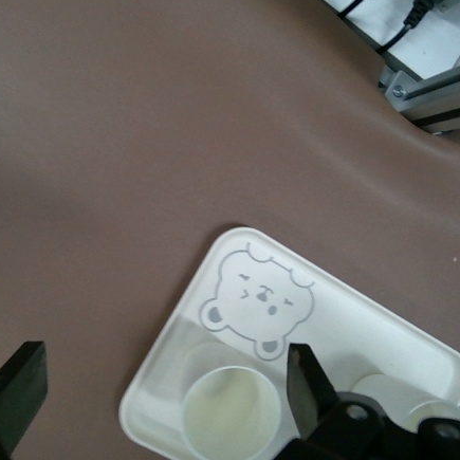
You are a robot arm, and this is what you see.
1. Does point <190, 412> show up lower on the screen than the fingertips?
yes
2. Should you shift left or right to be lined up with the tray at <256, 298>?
right
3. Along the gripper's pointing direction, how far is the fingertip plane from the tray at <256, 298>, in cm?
22.2cm
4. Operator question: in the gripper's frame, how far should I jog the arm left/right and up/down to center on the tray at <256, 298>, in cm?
right by 7.0cm, down by 4.1cm
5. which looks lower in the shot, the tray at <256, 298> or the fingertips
the fingertips
